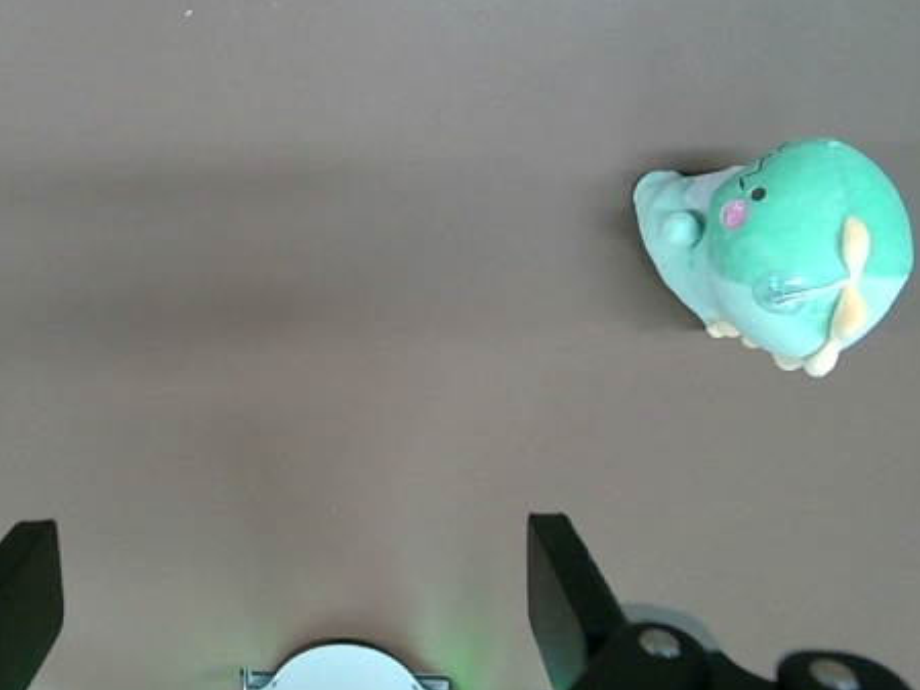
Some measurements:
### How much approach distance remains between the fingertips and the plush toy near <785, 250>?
26.2 cm

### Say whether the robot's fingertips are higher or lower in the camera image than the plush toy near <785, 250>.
lower

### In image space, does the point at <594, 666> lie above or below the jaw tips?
below

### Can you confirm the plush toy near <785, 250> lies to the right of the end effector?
yes

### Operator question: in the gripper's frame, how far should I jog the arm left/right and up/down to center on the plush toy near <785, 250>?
right by 24.9 cm; up by 2.5 cm

